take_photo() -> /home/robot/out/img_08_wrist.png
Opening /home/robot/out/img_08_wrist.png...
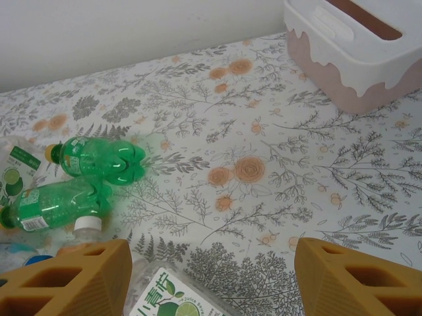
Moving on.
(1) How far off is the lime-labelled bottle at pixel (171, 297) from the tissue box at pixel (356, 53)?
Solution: Just about 31.7 centimetres.
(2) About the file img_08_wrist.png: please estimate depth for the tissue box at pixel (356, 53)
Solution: About 28.2 centimetres.
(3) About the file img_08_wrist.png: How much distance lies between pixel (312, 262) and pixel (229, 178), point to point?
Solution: ~25.8 centimetres
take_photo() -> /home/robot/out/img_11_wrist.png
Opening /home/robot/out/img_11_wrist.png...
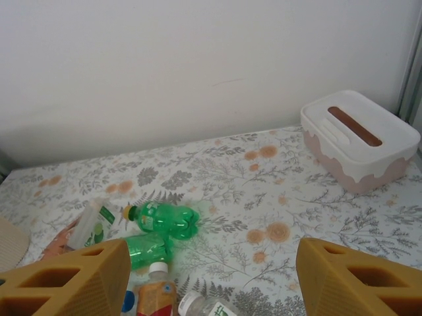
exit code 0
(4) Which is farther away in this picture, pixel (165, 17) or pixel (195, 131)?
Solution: Looks like pixel (195, 131).
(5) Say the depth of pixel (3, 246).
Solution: It's 55.4 centimetres away.
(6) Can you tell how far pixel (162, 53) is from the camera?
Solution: It's 58.1 centimetres away.
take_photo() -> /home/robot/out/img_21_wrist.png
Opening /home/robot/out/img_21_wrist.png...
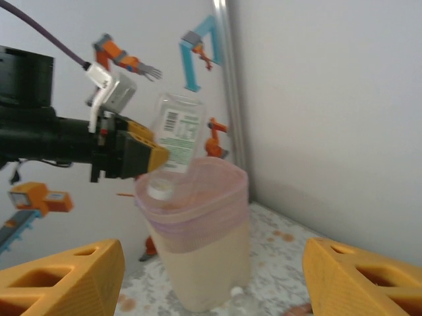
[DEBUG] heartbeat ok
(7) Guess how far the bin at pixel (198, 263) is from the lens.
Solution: 56.5 centimetres, roughly.
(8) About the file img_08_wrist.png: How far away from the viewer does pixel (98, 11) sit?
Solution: 49.5 centimetres or so.
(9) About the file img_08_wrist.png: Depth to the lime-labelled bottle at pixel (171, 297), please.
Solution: 24.1 centimetres, roughly.
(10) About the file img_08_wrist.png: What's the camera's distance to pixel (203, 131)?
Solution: Close to 39.1 centimetres.
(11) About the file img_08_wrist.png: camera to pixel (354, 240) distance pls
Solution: 26.4 centimetres from the camera.
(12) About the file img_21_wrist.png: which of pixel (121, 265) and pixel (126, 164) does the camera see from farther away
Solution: Pixel (126, 164) is farther.
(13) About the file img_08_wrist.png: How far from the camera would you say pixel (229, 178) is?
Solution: 33.8 centimetres.
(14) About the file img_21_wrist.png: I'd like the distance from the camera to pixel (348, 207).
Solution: It's 74.5 centimetres away.
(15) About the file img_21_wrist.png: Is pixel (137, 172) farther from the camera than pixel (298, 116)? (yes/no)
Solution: no
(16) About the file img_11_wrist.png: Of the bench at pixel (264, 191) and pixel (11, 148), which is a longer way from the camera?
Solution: pixel (11, 148)
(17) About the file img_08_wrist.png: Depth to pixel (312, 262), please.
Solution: It's about 8.0 centimetres away.
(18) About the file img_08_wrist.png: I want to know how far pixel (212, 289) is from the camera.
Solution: Approximately 27.4 centimetres.
